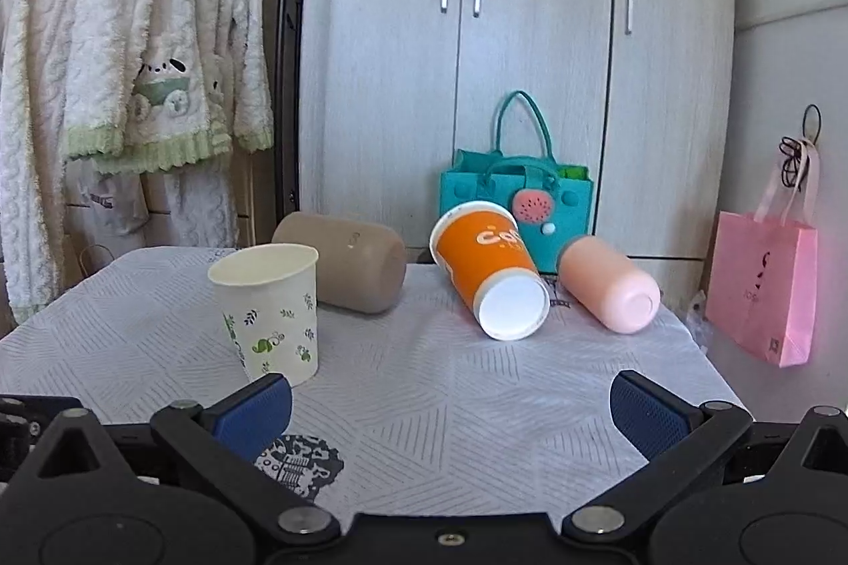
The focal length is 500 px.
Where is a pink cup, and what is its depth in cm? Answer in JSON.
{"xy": [597, 273], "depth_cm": 41.7}
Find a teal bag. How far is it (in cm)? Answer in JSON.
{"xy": [549, 195], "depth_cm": 90.1}
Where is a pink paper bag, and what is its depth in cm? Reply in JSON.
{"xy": [763, 273], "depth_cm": 84.5}
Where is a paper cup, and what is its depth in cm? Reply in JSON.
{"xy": [263, 285], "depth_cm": 26.7}
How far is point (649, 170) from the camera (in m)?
1.12
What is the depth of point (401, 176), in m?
1.10
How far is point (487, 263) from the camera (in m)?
0.39
